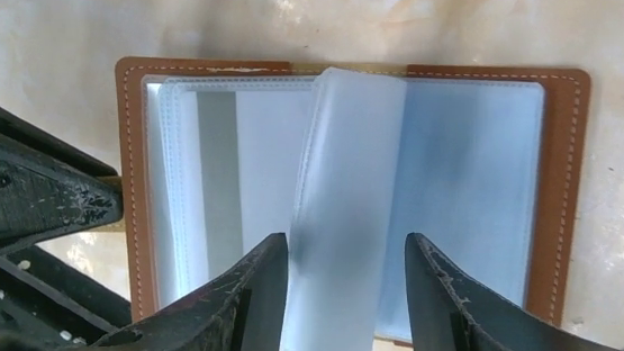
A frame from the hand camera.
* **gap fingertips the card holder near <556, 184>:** 7 centimetres
